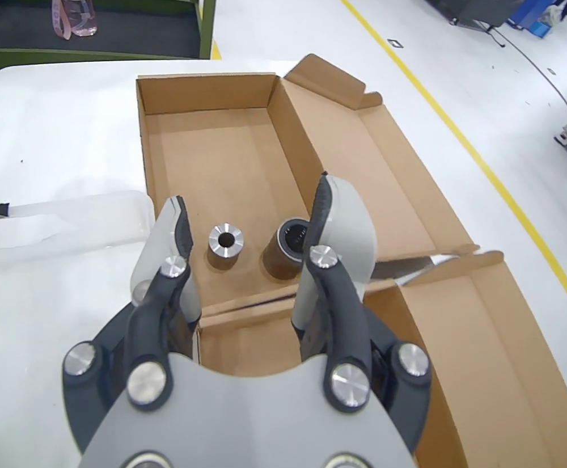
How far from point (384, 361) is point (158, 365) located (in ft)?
0.192

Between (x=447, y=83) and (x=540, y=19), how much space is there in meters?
2.732

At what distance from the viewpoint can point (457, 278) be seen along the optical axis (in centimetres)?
39.9

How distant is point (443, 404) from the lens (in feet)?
0.895

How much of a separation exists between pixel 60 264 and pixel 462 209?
5.221ft

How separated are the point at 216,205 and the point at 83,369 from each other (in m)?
0.300

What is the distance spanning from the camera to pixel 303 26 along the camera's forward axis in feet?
5.777

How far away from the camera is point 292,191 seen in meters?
0.394

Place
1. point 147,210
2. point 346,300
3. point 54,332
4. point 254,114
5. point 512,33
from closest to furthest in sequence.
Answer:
point 346,300, point 147,210, point 54,332, point 254,114, point 512,33

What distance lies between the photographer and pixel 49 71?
0.365 m

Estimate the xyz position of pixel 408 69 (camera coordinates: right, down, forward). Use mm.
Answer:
(904, -1178, 1846)

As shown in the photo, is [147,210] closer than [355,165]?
Yes

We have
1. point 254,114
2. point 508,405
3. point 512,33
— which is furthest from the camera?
point 512,33

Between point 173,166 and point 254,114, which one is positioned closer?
point 173,166

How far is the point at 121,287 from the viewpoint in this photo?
11.51 inches

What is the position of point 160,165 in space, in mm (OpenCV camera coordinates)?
(-173, -93, 354)

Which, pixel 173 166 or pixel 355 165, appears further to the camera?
pixel 355 165

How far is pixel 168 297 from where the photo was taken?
80 millimetres

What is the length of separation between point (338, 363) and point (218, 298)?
0.870ft

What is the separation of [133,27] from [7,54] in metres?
0.351

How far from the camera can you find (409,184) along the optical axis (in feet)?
1.555

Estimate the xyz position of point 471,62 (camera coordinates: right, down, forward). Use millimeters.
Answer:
(1626, -1456, 2181)

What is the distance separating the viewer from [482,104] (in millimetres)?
1903
